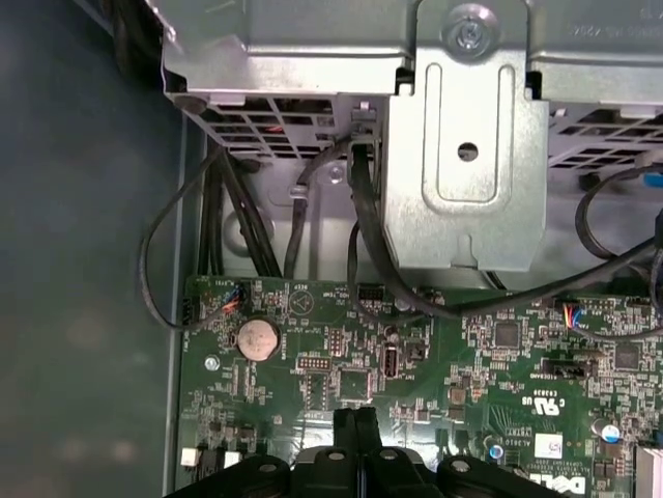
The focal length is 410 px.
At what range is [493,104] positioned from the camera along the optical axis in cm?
12.5

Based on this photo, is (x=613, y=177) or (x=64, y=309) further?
(x=613, y=177)

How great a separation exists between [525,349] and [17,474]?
0.673ft

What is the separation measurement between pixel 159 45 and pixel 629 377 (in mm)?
252

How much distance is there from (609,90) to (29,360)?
189 mm

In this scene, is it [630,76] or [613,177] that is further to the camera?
[613,177]

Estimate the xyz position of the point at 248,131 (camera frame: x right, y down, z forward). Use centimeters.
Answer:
(-3.5, -5.2, 17.4)

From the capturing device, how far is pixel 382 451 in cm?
11.2

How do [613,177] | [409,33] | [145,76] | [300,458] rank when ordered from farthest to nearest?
[613,177] → [145,76] → [409,33] → [300,458]

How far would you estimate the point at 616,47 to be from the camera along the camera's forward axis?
123mm

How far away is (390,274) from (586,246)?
0.368 feet

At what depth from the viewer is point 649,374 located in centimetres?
19.9

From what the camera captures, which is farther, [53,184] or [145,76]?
[145,76]

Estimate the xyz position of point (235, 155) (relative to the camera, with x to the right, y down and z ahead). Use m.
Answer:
(-0.049, -0.052, 0.213)

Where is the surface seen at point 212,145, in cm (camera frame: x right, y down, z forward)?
(-5.8, -5.4, 20.4)

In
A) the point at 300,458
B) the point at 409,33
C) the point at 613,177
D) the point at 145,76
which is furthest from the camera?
the point at 613,177

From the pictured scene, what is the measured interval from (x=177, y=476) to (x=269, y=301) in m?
0.101

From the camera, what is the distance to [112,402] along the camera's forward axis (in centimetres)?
15.7

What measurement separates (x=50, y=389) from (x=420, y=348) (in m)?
0.152

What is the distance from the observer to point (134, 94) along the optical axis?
0.161 m

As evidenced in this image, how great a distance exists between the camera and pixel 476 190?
0.124 m

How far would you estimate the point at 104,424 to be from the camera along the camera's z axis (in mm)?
151

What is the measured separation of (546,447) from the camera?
0.201 m
